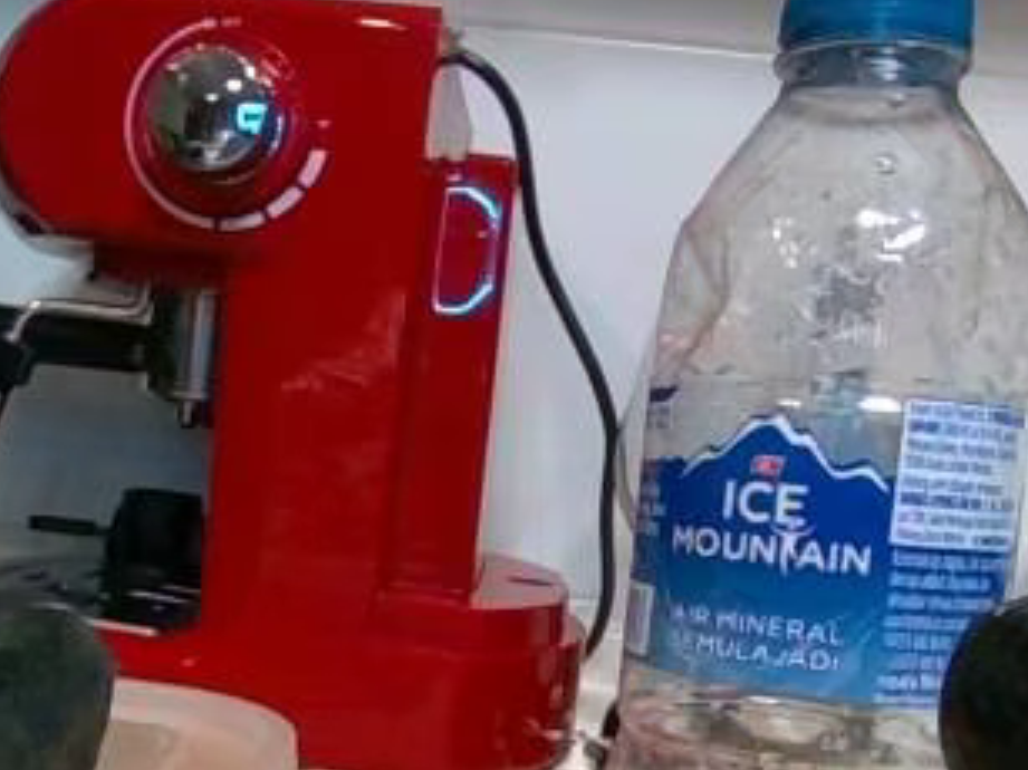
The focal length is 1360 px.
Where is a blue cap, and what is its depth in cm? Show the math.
Location: (858, 1)
Endpoints: (785, 3), (972, 3)
Span in pixels = 972 - 785 = 187 px
Real span ≈ 2.9 cm
Depth = focal length * real span / span in pixels = 1360 * 2.9 / 187 = 21.1 cm
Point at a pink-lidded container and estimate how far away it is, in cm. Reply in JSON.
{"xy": [195, 764], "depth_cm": 29.8}
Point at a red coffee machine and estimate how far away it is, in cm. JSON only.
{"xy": [292, 225], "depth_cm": 48.5}
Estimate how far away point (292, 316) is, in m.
0.49
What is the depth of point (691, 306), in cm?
22.0
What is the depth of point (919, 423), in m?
0.20
